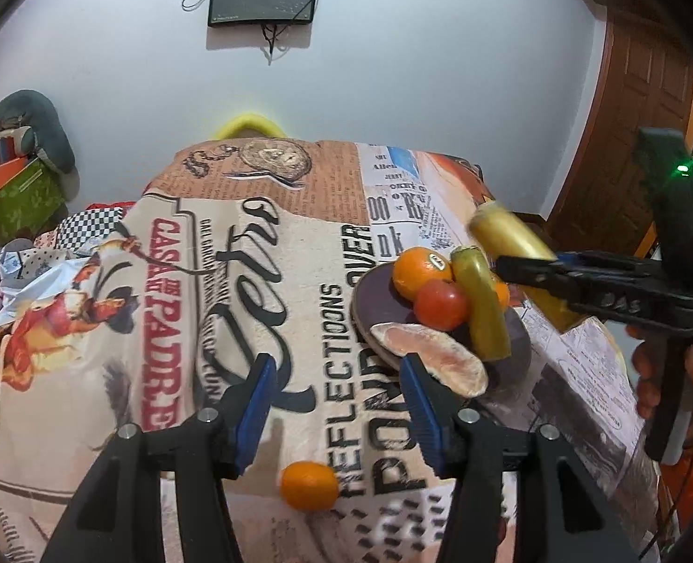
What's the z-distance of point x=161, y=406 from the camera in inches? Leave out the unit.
6.8

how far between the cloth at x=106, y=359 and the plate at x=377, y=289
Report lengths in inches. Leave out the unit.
10.5

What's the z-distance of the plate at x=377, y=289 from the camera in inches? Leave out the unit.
11.7

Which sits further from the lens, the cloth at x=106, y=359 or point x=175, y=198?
point x=175, y=198

